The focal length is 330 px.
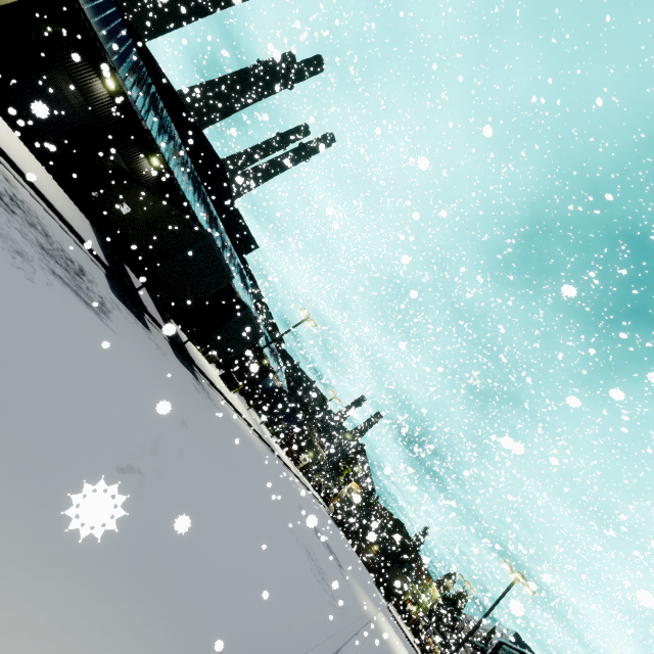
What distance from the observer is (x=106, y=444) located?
5488 millimetres

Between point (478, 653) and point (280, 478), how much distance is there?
51.2 ft

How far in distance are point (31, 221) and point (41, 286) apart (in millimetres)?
3888

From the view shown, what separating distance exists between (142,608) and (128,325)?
33.6ft

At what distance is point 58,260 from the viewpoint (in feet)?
31.0

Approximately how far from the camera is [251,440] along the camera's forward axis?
23719mm

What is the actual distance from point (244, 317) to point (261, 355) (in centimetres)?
3622

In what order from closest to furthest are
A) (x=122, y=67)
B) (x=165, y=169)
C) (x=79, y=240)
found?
(x=79, y=240) → (x=122, y=67) → (x=165, y=169)

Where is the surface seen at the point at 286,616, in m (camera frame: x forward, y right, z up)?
(7.96, -0.98, -7.05)

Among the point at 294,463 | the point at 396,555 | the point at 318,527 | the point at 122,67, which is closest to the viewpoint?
the point at 122,67

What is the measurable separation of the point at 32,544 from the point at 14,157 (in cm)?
1381

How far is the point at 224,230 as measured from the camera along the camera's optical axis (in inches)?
1225

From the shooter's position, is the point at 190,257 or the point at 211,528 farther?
the point at 190,257

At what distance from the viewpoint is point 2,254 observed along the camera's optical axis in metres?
6.41

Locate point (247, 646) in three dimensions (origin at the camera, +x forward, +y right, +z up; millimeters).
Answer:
(5473, -1325, -5344)

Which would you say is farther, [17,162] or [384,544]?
[384,544]

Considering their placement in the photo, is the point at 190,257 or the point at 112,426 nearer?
the point at 112,426

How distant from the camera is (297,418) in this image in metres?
58.1

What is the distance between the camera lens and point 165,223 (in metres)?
15.9

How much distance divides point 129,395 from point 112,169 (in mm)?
20738

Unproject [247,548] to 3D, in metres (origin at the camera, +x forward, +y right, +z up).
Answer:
(8.54, -2.07, -5.78)

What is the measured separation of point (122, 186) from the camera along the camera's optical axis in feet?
64.2

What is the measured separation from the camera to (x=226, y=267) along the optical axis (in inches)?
619
